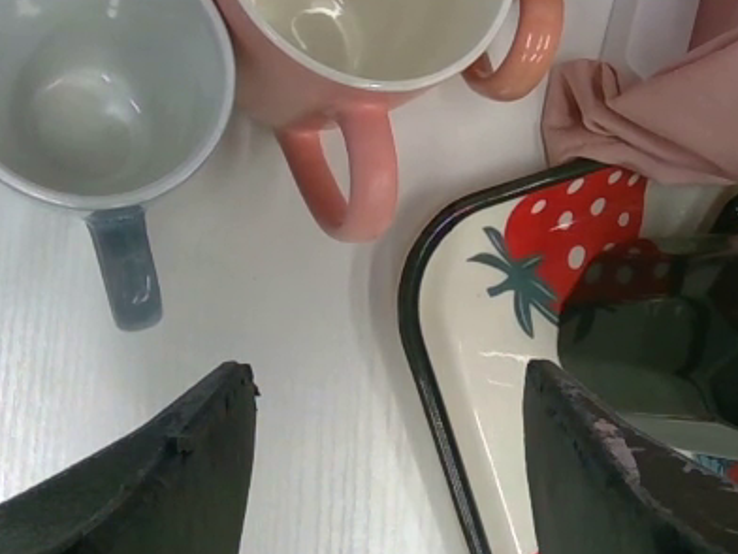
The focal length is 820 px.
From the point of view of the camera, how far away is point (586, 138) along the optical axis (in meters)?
0.32

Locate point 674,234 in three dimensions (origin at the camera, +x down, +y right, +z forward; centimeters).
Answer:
(-1.8, 13.3, 34.9)

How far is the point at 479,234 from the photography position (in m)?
0.31

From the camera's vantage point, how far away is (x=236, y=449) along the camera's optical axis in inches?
5.09

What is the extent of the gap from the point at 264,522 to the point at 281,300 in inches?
3.11

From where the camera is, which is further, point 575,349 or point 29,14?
point 575,349

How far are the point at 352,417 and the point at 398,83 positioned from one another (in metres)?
0.14

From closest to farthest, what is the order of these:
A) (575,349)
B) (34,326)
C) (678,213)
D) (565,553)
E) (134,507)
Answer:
(134,507), (565,553), (34,326), (575,349), (678,213)

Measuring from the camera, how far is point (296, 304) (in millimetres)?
296

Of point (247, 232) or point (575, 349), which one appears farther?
point (575, 349)

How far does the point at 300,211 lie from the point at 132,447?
200mm

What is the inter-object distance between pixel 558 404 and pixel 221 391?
0.05 meters

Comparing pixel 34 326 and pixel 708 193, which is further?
pixel 708 193

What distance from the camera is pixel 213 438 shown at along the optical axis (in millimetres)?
114

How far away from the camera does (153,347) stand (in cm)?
28.0

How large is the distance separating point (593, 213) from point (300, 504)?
0.16 meters

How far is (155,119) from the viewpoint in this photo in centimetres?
26.6

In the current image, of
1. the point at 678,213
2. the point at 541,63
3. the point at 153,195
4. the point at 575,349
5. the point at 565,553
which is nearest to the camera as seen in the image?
the point at 565,553

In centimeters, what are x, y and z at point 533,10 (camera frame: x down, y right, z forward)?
(-7.9, 4.9, 23.9)

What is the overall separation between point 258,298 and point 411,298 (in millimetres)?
55

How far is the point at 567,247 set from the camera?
1.083 feet

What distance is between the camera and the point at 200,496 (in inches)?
4.16

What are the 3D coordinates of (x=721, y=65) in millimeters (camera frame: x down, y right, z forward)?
(-66, 110, 248)
